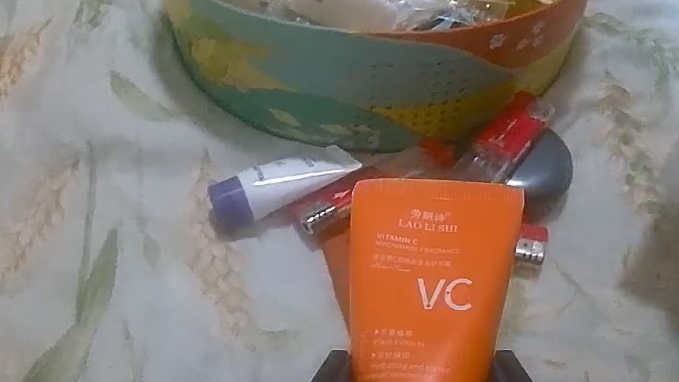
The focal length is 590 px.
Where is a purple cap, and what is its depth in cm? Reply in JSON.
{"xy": [230, 209], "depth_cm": 25.7}
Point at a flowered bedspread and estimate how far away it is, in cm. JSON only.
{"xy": [77, 279], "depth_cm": 24.1}
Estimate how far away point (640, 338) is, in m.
0.261
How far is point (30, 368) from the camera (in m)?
0.212
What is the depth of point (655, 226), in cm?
29.6
